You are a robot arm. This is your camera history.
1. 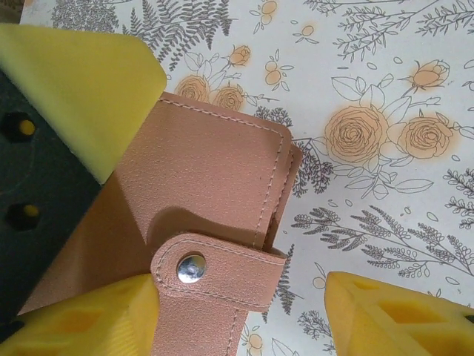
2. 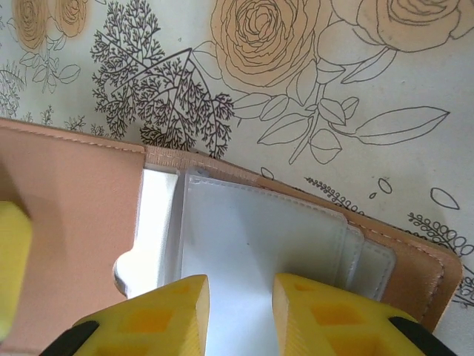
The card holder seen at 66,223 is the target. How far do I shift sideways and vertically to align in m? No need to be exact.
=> 0.07 meters to the left, 0.01 meters up
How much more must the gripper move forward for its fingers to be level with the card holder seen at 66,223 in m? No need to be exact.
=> 0.02 meters
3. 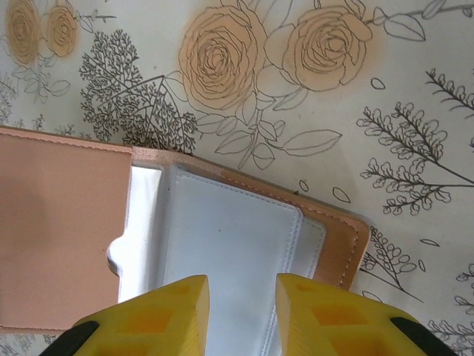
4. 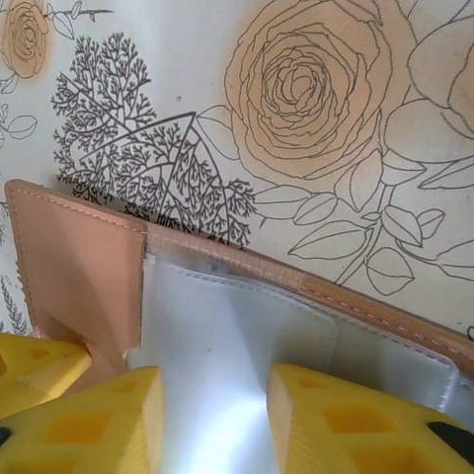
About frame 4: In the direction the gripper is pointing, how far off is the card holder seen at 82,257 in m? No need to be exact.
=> 0.04 meters
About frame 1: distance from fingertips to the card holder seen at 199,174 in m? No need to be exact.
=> 0.04 meters
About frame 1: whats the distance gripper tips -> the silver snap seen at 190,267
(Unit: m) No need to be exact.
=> 0.02 meters
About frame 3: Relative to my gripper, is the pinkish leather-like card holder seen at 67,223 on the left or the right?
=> left
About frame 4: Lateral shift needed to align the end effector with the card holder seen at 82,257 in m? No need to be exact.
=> 0.04 meters to the left
